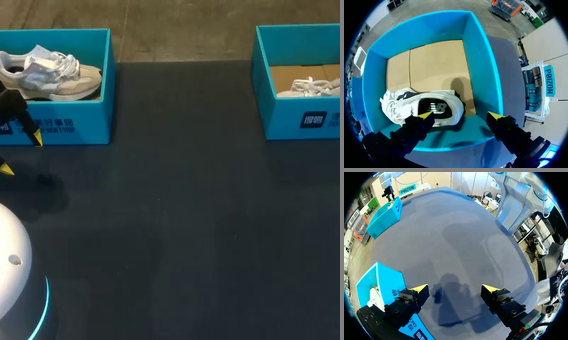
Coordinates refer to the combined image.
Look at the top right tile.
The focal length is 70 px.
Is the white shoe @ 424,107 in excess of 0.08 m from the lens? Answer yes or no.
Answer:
yes
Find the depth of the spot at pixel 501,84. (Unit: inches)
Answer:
Depth: 10.6 in.
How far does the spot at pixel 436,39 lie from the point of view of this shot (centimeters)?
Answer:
I'd say 21.5 cm.
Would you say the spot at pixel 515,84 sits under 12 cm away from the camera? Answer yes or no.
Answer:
no
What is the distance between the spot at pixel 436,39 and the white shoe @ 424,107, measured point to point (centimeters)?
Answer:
About 22.7 cm.
